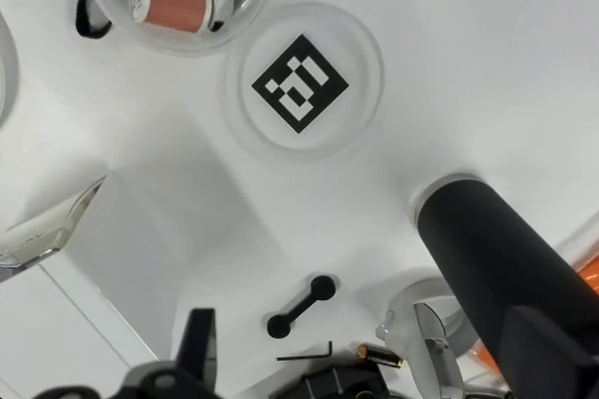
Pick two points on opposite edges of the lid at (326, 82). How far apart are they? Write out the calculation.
Physical size ~ 12.4 cm
Opposite edges: (225, 82), (382, 82)
Size in pixels = 382 - 225 = 157 px
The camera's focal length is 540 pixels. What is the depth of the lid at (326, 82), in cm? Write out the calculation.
Distance from the camera = focal length * physical size / size in pixels = 540 * 12.4 / 157 = 42.6 cm
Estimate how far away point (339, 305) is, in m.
0.535
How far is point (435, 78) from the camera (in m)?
0.422
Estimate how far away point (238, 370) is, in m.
0.577
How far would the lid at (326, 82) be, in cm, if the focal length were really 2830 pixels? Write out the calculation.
Distance from the camera = focal length * physical size / size in pixels = 2830 * 12.4 / 157 = 223.5 cm
